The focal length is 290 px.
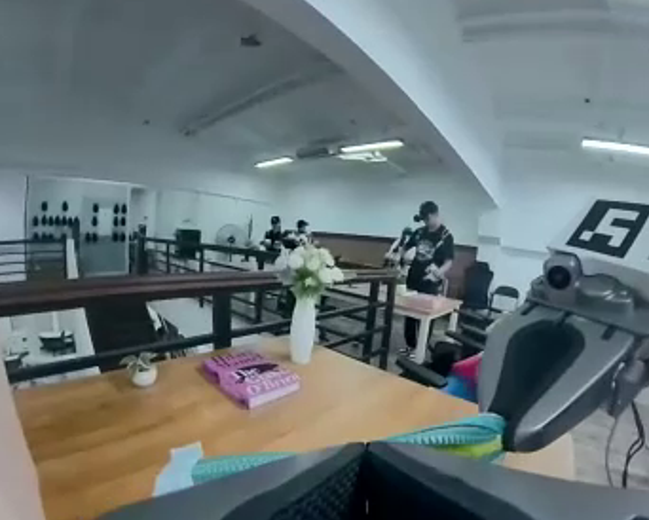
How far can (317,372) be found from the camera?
2.619ft

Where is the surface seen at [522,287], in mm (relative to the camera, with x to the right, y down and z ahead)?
(3297, 380, 4112)

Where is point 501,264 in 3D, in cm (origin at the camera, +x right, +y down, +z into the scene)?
(298.5, 1.0, 432.5)

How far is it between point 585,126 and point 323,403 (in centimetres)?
471.0

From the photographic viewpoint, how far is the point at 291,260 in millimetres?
760

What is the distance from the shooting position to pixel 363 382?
0.76 m

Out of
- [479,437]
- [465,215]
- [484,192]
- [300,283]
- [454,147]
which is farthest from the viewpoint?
[465,215]

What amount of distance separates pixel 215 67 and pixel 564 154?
5.19m

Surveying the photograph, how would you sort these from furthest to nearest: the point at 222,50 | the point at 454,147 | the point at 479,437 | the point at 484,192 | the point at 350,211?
1. the point at 350,211
2. the point at 484,192
3. the point at 222,50
4. the point at 454,147
5. the point at 479,437

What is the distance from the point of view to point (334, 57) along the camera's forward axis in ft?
4.53

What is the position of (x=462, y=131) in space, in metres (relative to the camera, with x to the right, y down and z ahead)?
(1.266, -1.257, 2.478)

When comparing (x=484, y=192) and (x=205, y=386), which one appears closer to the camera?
(x=205, y=386)

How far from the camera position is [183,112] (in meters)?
4.82

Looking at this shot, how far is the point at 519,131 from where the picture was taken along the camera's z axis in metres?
3.59

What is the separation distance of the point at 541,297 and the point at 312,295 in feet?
2.20

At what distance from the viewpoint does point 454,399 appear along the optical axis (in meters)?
0.68

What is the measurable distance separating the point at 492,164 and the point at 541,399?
14.116 ft

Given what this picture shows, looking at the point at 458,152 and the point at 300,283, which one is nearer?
the point at 300,283

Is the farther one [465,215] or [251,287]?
[465,215]

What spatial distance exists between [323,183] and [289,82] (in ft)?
8.45

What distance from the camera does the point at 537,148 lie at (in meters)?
3.78

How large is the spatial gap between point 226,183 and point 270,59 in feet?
11.30

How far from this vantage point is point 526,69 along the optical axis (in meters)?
2.50
